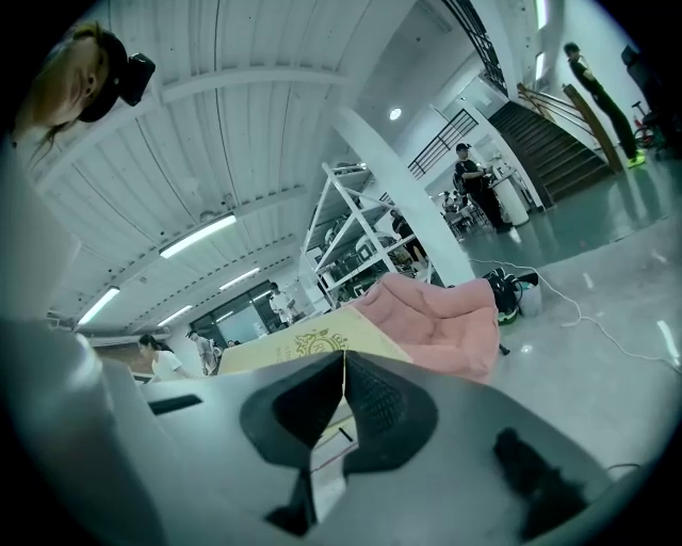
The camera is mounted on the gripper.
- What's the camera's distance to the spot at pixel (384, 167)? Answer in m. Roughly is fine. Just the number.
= 1.4
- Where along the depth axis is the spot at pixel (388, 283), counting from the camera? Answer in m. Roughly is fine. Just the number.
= 1.2
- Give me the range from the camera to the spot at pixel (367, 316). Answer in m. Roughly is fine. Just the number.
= 0.9
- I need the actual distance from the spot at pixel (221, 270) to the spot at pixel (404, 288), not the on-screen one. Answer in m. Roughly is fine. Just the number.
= 4.6
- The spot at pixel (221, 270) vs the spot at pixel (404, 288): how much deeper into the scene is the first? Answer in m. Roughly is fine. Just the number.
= 2.7
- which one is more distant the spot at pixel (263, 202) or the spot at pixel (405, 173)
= spot at pixel (263, 202)
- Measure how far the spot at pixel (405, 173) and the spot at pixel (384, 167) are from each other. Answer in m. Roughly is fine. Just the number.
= 0.2
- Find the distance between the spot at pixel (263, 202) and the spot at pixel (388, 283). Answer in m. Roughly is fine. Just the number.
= 2.6
